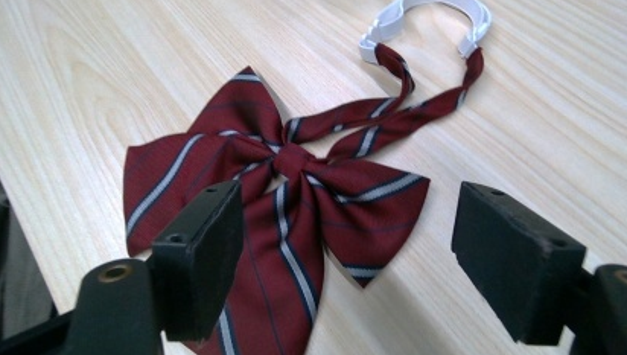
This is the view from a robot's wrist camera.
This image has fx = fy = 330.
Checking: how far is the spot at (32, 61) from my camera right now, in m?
0.221m.
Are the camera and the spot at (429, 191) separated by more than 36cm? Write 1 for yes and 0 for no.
0
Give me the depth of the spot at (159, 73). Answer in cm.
20.5cm.
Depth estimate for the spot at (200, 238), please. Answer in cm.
6.9cm.
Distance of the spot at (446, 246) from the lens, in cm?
15.2cm.
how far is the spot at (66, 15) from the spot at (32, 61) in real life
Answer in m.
0.040m.
